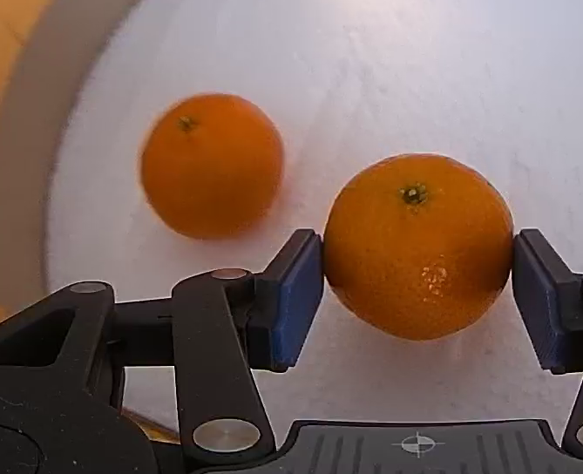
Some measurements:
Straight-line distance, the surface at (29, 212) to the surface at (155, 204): 2.5 in.
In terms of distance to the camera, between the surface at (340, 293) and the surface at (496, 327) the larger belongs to the surface at (496, 327).
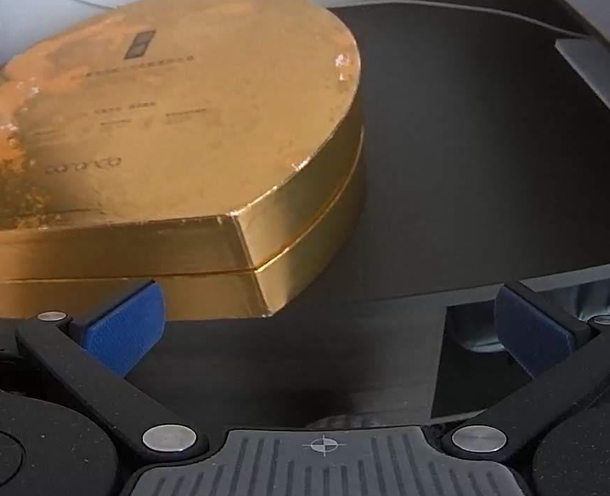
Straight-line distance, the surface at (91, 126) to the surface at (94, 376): 12.9 in.
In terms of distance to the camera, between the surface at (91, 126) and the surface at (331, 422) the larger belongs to the surface at (331, 422).
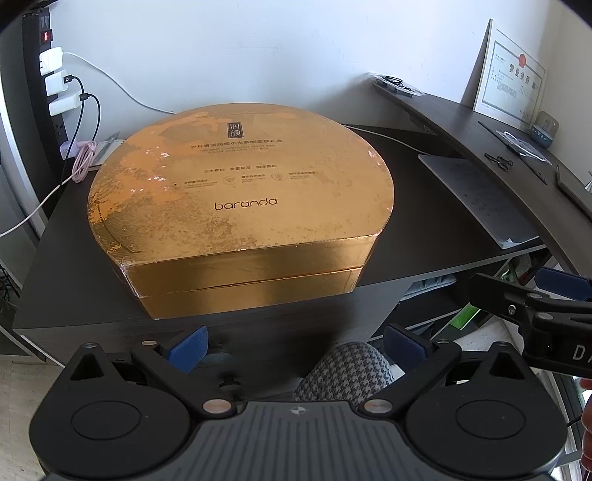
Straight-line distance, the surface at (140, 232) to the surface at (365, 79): 24.6 in.
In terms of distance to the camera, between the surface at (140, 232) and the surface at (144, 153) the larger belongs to the surface at (144, 153).
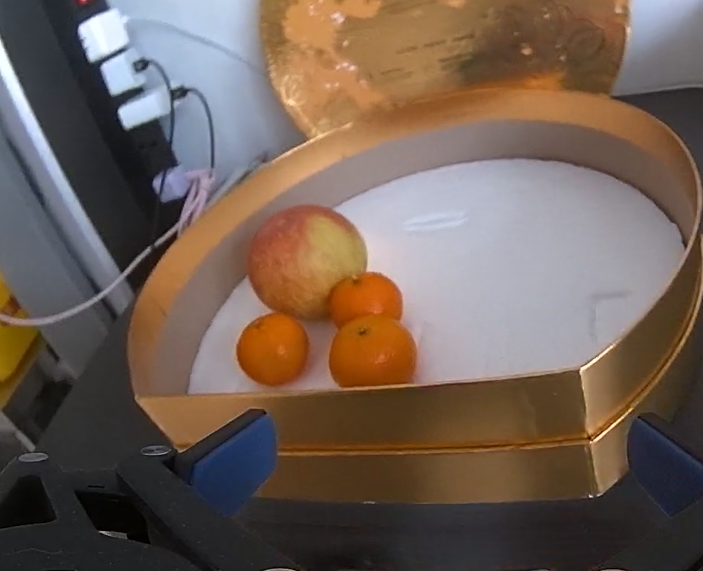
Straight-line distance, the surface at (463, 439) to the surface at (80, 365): 28.0 in.
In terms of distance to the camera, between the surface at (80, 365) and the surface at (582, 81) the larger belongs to the surface at (80, 365).
